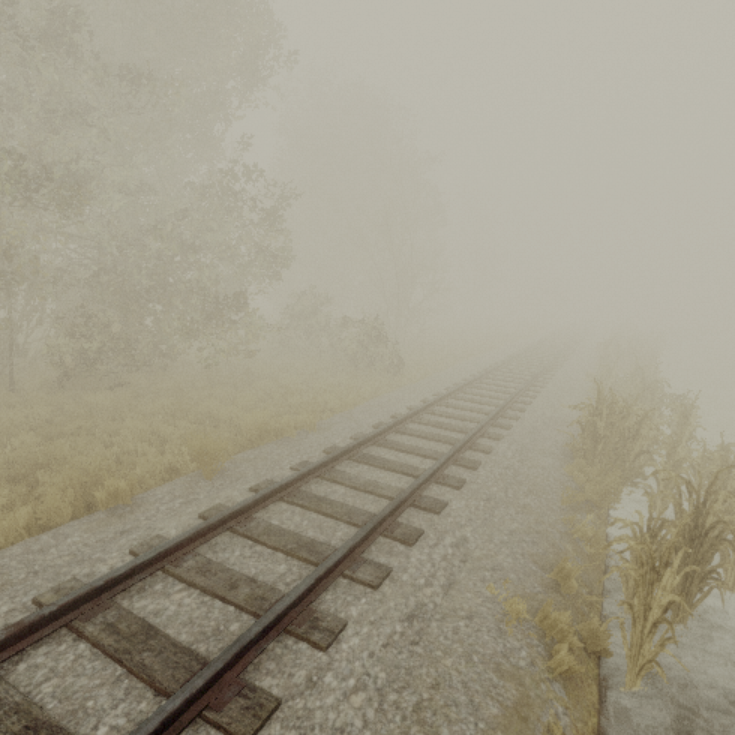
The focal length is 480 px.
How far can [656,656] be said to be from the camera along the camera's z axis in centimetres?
494

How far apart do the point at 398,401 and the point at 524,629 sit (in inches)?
348

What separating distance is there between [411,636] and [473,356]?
813 inches

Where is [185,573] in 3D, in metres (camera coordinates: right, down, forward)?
(-1.84, 2.08, 4.73)

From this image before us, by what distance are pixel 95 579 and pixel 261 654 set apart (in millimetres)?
1695

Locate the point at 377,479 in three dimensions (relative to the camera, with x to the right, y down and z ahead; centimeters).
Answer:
(14, 178, 763)

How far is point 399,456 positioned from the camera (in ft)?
28.7

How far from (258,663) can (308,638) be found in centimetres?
45

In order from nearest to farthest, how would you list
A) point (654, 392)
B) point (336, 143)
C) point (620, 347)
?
point (654, 392) → point (620, 347) → point (336, 143)

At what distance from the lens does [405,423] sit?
34.7ft

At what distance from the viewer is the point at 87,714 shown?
3.20m

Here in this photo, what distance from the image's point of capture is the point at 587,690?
4713 mm

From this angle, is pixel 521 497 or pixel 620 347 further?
pixel 620 347

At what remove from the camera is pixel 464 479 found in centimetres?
782

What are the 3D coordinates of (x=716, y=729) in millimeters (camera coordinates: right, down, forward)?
(3226, 3366, 4629)

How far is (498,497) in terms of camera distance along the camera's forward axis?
7.69 metres

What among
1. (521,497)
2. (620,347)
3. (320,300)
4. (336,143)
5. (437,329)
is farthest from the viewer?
(437,329)

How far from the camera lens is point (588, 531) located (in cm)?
706

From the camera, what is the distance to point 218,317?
1466 centimetres

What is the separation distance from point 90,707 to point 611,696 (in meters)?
4.71

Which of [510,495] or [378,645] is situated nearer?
[378,645]

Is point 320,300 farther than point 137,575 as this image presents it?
Yes

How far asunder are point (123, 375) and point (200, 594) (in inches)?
470
